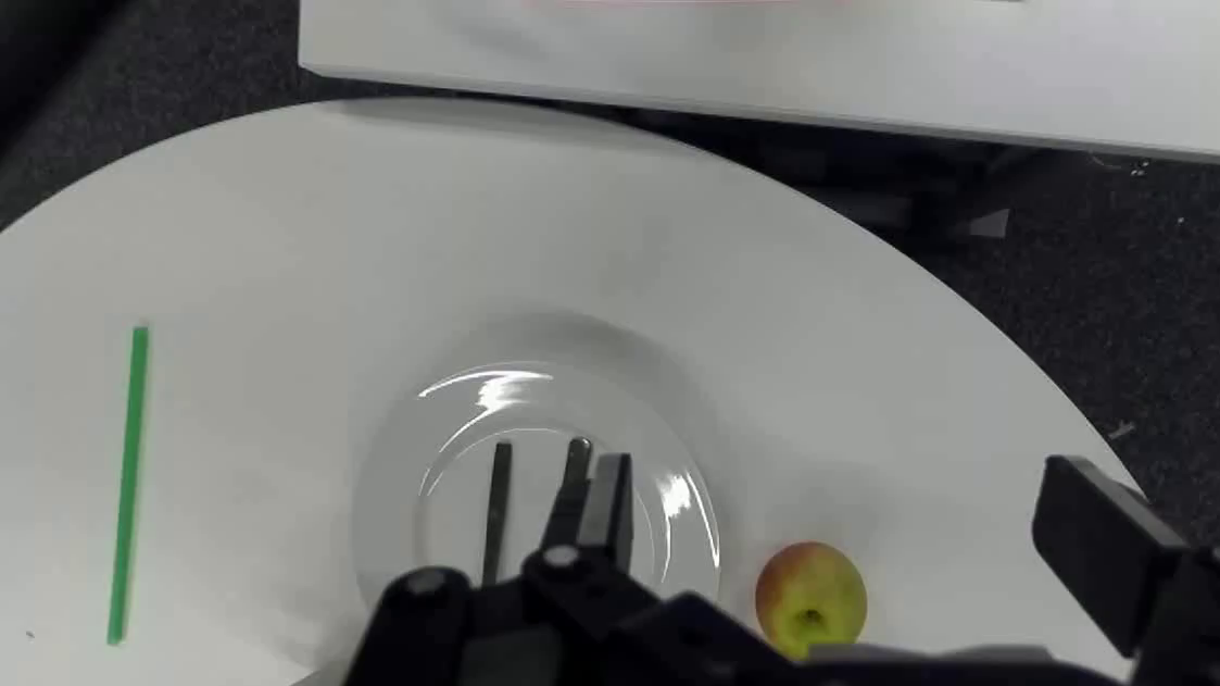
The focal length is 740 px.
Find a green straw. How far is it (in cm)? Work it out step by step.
Pixel: (142, 333)
Opposite edges: (115, 645), (141, 327)
Span in pixels = sqrt((141 - 115)**2 + (645 - 327)**2) = 319 px
True span ~ 25.1 cm
Depth = focal length * true span / span in pixels = 740 * 25.1 / 319 = 58.2 cm
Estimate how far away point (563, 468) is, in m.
0.493
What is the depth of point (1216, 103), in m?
0.401
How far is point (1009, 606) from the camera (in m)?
0.469
